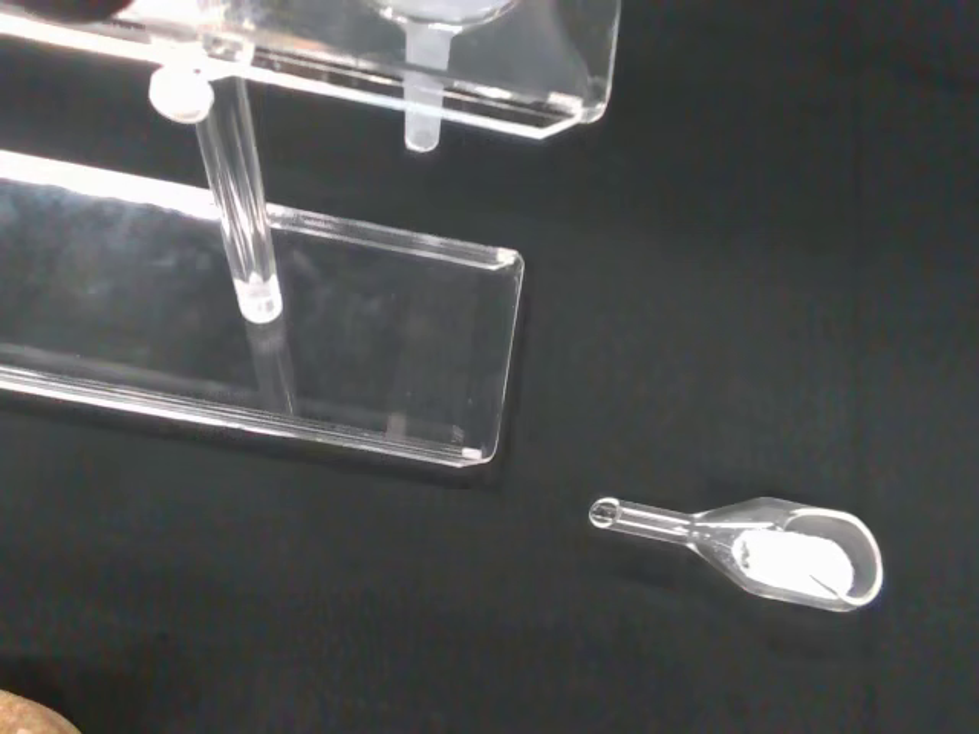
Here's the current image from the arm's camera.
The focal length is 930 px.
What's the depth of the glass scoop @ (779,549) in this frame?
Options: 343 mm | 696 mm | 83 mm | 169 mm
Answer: 343 mm
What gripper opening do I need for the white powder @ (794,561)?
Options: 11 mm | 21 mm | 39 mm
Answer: 21 mm
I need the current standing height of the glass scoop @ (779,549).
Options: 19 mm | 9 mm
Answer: 19 mm
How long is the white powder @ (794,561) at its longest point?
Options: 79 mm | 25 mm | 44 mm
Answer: 44 mm
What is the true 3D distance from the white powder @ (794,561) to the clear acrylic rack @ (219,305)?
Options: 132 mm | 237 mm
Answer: 237 mm
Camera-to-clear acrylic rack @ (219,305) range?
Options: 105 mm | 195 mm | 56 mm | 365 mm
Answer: 365 mm
